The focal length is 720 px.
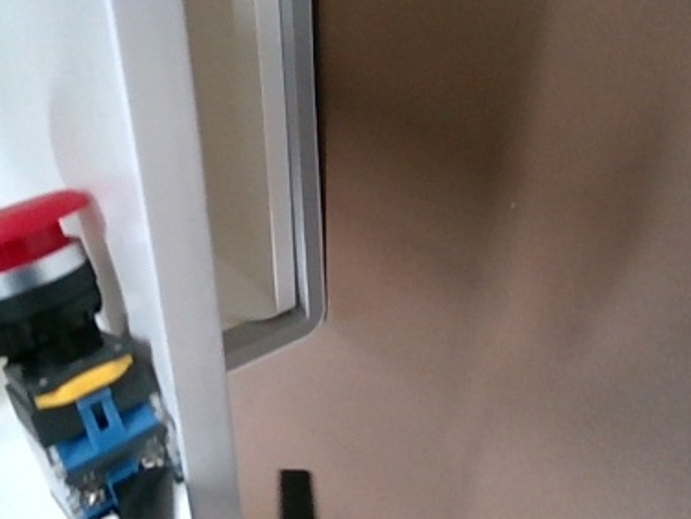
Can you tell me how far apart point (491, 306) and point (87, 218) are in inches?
6.99

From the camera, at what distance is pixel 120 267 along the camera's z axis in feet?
0.487

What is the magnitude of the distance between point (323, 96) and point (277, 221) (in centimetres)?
6.8

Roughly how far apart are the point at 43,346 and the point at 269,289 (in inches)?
9.45

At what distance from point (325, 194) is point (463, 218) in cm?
9.5

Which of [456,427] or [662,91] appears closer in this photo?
[662,91]

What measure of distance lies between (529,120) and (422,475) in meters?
0.195

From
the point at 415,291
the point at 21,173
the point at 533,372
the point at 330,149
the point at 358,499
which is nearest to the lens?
the point at 21,173

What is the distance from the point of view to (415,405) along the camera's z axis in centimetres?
35.0

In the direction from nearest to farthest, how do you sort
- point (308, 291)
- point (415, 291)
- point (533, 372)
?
point (533, 372), point (415, 291), point (308, 291)

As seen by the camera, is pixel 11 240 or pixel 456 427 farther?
pixel 456 427

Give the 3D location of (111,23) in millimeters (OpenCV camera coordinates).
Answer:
(-38, -39, 113)

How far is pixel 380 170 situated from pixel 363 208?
26mm

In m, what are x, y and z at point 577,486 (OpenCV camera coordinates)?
(0.087, 0.086, 0.279)

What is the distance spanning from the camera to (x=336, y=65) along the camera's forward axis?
32.1 cm

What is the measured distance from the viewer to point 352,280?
36.4 cm

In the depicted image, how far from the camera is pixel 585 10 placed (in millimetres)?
219

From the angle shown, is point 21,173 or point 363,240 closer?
point 21,173

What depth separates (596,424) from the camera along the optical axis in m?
0.262

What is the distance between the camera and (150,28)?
4.61 inches

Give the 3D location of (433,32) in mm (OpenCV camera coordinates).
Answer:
(32, -84, 269)

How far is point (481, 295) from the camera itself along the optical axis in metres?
0.290

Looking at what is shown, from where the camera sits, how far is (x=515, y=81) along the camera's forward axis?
0.810 feet
